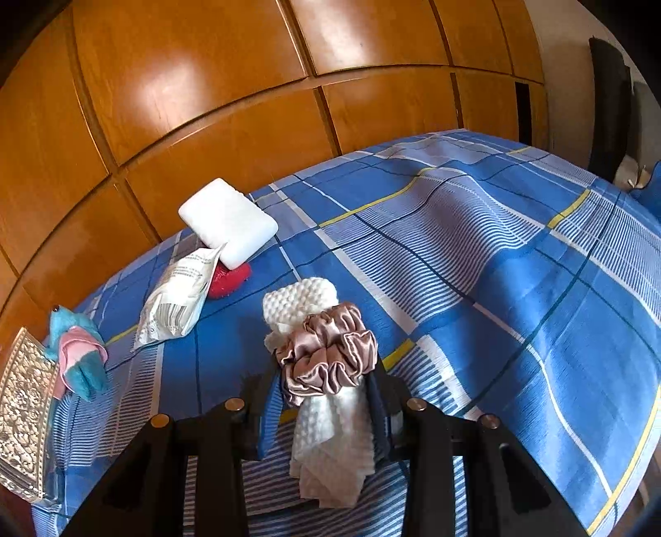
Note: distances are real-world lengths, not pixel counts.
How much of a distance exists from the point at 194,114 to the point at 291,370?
43.3 cm

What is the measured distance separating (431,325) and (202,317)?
172mm

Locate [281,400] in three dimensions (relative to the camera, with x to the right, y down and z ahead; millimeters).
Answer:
(-18, 46, 96)

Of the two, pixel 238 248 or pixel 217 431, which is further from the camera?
pixel 238 248

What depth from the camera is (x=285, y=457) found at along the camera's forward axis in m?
0.097

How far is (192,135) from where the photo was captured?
12.91 inches

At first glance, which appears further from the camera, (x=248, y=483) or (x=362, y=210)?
(x=362, y=210)

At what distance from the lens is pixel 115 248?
1.181 ft

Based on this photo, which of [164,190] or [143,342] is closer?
[143,342]

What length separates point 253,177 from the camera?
414 mm

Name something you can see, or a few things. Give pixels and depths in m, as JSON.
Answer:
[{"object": "printed sachet", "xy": [178, 302], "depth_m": 0.156}, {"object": "white knitted cloth", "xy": [326, 417], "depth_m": 0.095}, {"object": "blue plaid bed cover", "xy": [496, 289], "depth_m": 0.124}, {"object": "pink satin scrunchie", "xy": [326, 355], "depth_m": 0.100}]

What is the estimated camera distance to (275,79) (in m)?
0.324

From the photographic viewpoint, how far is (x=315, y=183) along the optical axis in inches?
13.51

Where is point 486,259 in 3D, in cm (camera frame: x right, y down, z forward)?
(10.5, -1.9, 14.1)

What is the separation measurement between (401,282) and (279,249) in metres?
0.124

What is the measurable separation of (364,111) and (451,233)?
390 millimetres

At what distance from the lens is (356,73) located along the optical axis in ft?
1.185

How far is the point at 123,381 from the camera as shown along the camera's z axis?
0.514 feet
